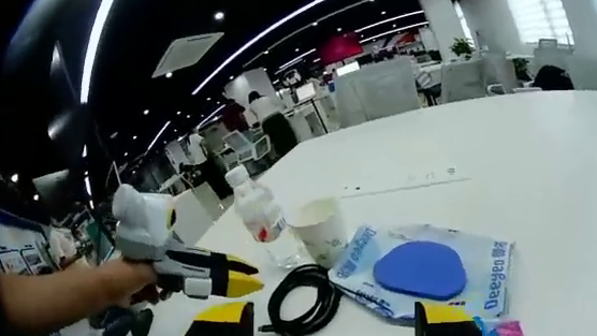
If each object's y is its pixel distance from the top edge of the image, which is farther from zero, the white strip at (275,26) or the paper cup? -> the paper cup
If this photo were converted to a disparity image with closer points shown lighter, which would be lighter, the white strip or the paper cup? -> the paper cup
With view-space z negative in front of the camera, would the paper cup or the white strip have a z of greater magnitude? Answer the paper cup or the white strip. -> the white strip
